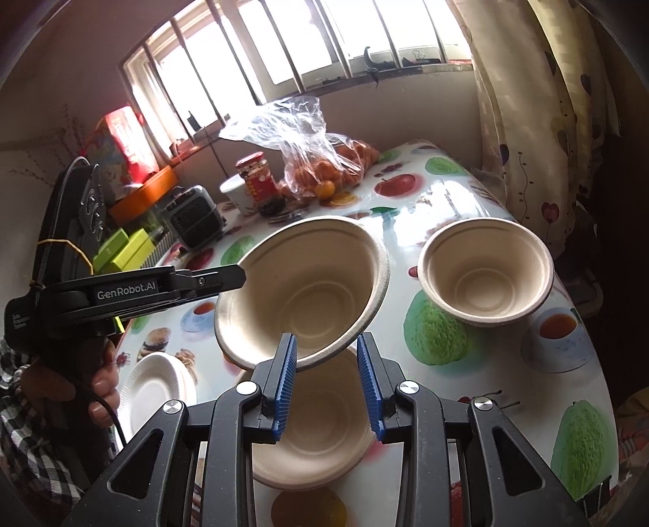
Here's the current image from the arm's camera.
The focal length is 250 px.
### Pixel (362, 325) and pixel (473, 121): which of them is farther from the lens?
Pixel (473, 121)

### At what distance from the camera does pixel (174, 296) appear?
12.3 cm

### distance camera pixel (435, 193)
36.8 cm

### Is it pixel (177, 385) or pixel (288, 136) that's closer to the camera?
Pixel (177, 385)

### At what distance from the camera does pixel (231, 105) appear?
61.7 cm

